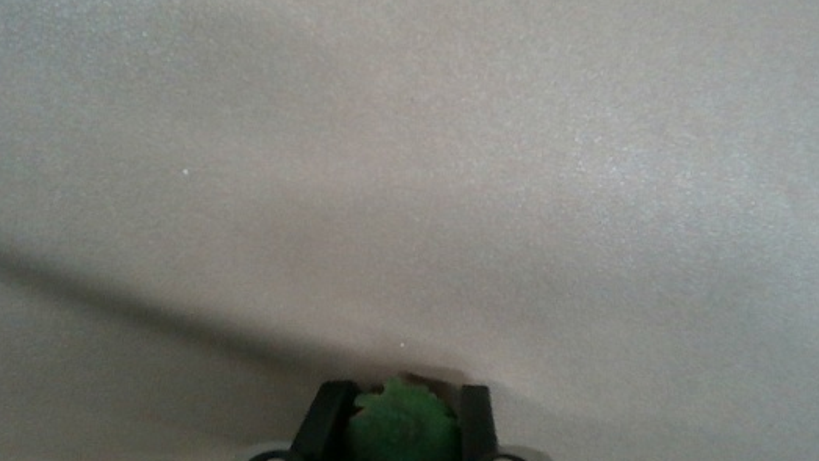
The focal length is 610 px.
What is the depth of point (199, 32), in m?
0.14
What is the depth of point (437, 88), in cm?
14.4
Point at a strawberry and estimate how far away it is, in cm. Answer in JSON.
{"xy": [403, 435], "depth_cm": 13.1}
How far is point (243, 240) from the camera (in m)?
0.14
